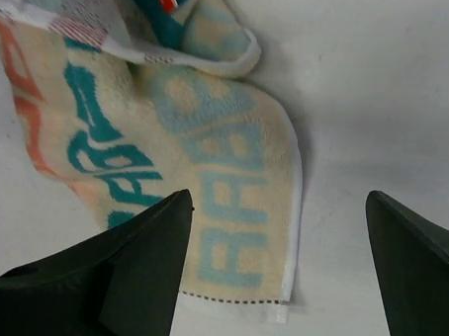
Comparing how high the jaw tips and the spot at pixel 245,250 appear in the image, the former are higher.
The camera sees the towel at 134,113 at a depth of 0.199 m.
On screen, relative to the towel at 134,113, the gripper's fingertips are lower.
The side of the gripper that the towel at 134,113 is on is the left.
